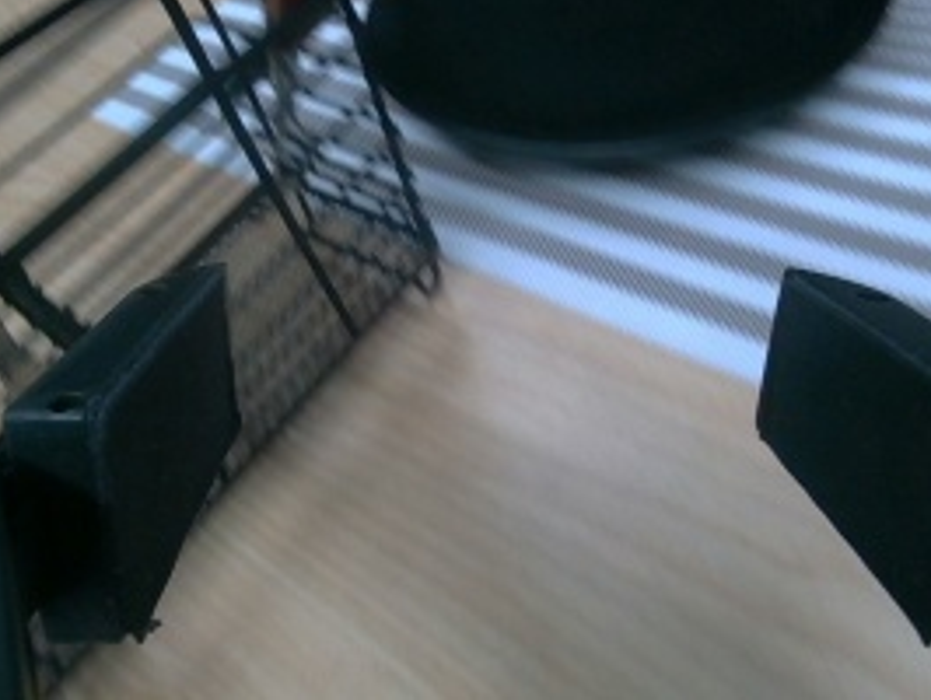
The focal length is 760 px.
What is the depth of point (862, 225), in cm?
25.0
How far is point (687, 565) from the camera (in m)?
0.199
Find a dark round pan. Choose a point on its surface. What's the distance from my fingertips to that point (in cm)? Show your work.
Where the fingertips would meet: at (482, 323), depth ~ 11.2 cm
Dark round pan: at (638, 1), depth ~ 33.4 cm
Forward = object depth - fingertip depth = 33.4 - 11.2 = 22.2 cm
Right of the fingertips ~ 8.6 cm
Down from the fingertips ~ -12.9 cm
Distance = sqrt(forward**2 + right**2 + down**2) = sqrt(22.2**2 + 8.6**2 + (-12.9)**2) = 27.1 cm
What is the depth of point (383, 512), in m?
0.227
